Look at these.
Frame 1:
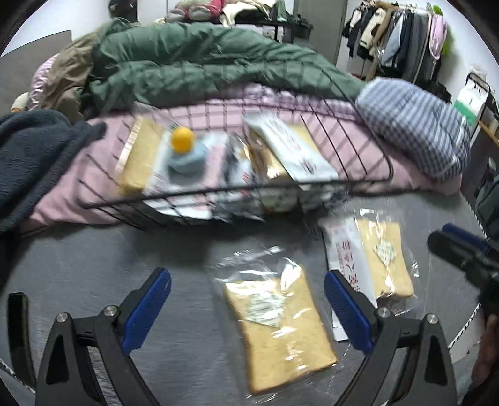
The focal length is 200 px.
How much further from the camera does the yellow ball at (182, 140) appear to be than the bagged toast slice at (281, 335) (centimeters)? 4.2 centimeters.
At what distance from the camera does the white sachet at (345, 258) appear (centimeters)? 19.6 centimeters.
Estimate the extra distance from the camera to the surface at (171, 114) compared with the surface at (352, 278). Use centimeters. 20.9 centimeters.
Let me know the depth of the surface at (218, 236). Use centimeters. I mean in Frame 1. 22.5 centimeters.
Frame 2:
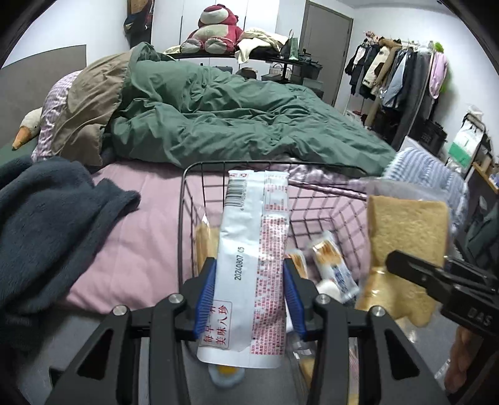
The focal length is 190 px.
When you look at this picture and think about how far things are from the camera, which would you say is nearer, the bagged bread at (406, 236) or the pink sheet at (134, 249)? The bagged bread.
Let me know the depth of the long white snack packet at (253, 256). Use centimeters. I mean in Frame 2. 11.8 centimeters.
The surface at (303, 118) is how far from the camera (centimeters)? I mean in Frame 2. 63.4 centimeters.
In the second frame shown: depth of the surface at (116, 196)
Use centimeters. 30.1 centimeters.
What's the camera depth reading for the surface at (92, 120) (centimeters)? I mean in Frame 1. 41.6 centimeters.
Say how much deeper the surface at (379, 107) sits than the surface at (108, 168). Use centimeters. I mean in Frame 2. 94.2 centimeters.
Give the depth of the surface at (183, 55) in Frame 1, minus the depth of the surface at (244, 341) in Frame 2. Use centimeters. 42.9 centimeters.
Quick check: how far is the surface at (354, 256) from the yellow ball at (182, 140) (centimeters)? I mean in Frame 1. 22.4 centimeters.
